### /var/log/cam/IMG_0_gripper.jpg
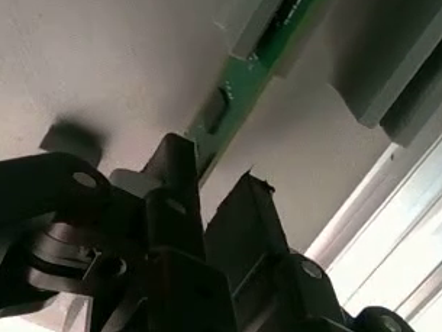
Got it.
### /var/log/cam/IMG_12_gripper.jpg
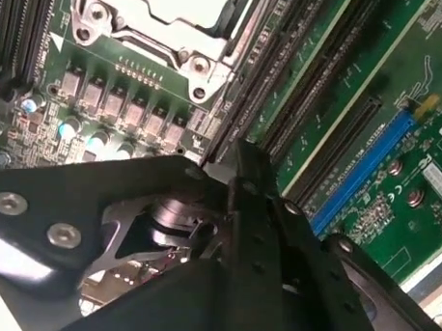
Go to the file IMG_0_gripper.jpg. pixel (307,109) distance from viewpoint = 16.7 cm.
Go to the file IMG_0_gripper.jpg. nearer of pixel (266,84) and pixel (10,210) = Pixel (10,210).
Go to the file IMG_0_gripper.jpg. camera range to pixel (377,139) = 17.2 cm.
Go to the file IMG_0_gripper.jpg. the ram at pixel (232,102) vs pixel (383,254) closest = The ram at pixel (232,102).
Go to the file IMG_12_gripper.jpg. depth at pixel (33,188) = 8.1 cm.
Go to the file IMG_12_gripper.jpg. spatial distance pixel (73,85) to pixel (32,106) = 2.4 cm.
